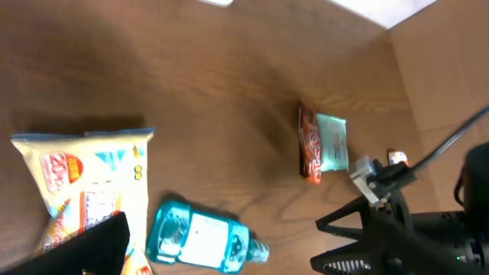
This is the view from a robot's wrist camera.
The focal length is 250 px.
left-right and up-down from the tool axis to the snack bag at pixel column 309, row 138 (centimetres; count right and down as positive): [13.0, 15.4]
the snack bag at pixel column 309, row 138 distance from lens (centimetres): 51.1
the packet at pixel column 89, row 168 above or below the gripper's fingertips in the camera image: above
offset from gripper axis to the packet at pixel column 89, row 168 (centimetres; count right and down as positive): [-16.4, 7.0]
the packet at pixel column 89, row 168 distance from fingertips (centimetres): 23.0
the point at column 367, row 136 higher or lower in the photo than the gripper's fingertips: higher
